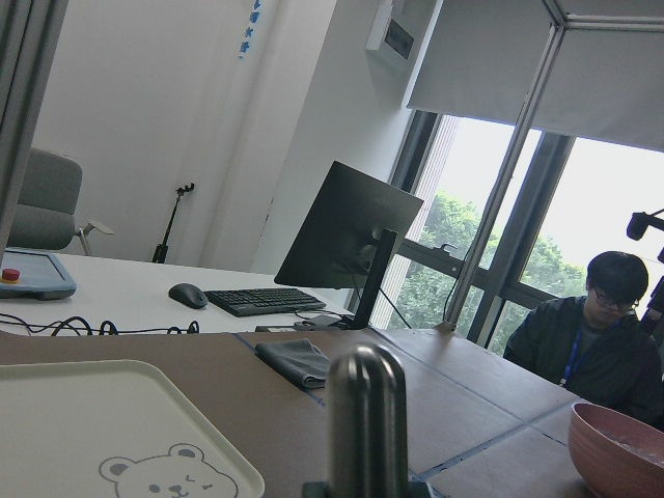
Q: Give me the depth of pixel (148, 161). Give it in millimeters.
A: 2656
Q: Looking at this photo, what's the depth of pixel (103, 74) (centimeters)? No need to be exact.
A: 235
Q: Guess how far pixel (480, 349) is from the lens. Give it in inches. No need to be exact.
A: 53
